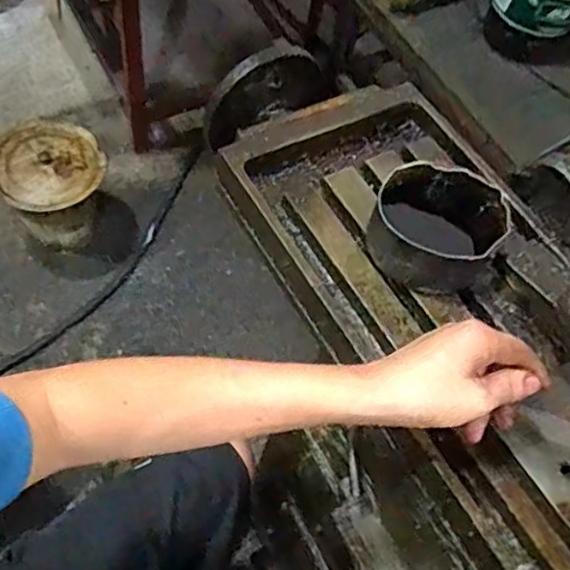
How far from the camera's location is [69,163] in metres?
1.361

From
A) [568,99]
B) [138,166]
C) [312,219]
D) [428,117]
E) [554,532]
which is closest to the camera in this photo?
[554,532]

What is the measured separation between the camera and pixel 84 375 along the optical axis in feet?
1.174

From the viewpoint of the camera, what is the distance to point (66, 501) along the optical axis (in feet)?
2.010

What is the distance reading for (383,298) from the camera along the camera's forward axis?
21.47 inches

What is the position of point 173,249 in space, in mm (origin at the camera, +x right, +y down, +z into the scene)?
(-293, -88, 1567)

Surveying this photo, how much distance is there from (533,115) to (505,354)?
1.262 metres

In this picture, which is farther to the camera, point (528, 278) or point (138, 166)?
point (138, 166)

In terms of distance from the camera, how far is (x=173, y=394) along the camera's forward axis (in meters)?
0.368

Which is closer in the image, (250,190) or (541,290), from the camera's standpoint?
(541,290)

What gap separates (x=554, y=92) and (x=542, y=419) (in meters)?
1.197

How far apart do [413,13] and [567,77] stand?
1.253 ft

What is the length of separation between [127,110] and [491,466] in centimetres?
155.7

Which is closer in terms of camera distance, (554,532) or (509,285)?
(554,532)

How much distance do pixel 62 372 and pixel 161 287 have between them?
3.975ft

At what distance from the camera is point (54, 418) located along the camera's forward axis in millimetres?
344

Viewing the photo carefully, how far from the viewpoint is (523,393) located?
40.7 centimetres

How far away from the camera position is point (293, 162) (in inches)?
25.56

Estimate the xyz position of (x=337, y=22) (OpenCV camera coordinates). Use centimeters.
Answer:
(13.8, -72.9, 176.6)

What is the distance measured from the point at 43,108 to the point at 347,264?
1613mm

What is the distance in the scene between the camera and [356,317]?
547mm

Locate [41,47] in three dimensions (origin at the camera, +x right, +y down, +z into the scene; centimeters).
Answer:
(-76.8, -74.1, 188.8)

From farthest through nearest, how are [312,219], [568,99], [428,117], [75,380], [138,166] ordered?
[138,166] > [568,99] > [428,117] > [312,219] > [75,380]
